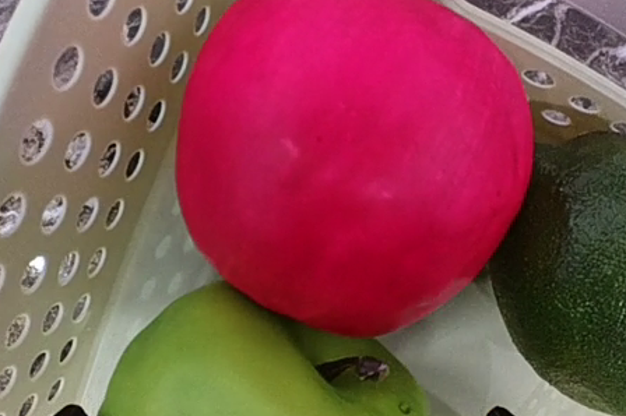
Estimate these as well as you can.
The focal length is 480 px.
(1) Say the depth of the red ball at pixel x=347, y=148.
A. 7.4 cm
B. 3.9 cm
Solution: A
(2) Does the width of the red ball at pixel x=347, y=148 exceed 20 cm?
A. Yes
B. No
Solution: B
